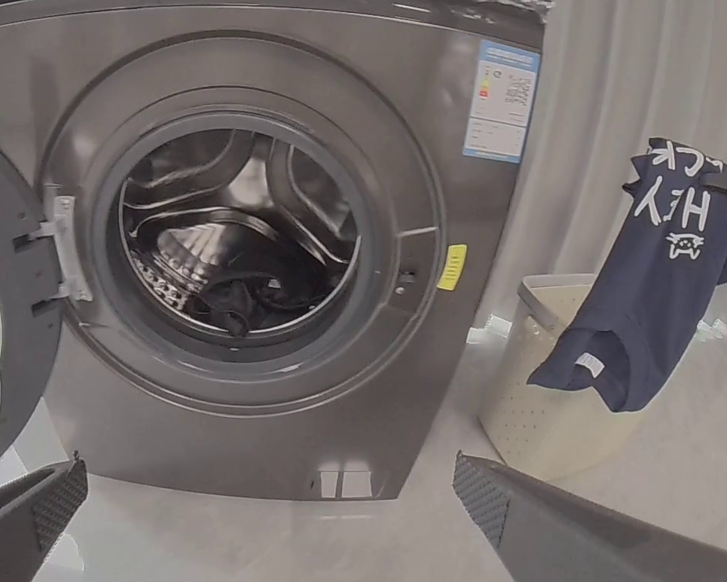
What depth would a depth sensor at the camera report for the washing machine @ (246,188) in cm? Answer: 62.6
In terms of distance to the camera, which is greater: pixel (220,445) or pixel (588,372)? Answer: pixel (220,445)
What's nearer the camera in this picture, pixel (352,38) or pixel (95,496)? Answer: pixel (352,38)
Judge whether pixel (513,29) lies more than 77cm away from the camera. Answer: no
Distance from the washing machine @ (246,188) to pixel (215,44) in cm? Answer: 35.4
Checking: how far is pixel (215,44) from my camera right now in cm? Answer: 28.2
